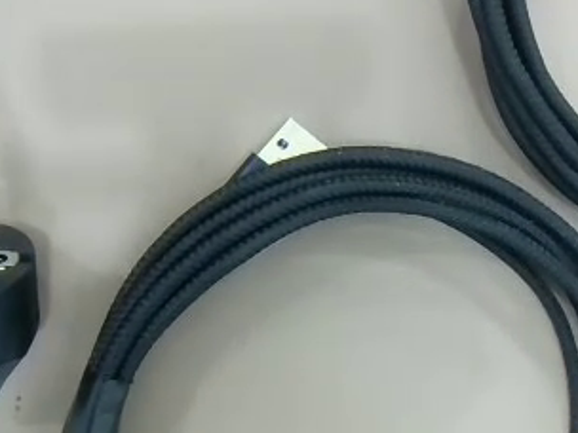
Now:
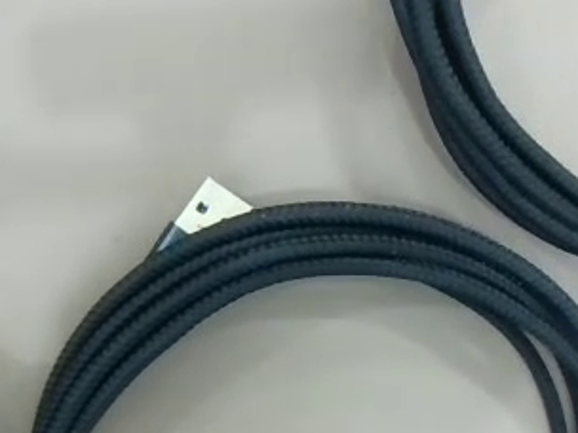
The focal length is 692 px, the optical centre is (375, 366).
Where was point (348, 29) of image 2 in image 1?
[422, 5]
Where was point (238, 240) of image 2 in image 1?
[308, 174]
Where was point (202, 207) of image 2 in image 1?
[282, 143]
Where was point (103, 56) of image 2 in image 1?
[204, 1]
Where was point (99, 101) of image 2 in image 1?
[197, 40]
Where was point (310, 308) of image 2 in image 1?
[368, 245]
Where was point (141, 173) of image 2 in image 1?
[229, 108]
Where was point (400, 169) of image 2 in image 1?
[457, 130]
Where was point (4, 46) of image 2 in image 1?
out of view
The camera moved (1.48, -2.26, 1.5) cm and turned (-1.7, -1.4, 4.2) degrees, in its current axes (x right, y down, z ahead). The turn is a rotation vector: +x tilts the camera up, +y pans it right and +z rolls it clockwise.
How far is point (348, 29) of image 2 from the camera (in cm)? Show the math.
Same point in image 1: (422, 5)
Lens distortion: too large to triangulate
Estimated depth ≈ 14.2 cm
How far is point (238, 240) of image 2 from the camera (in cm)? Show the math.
Same point in image 1: (308, 174)
Lens distortion: too large to triangulate
Estimated depth ≈ 14.0 cm
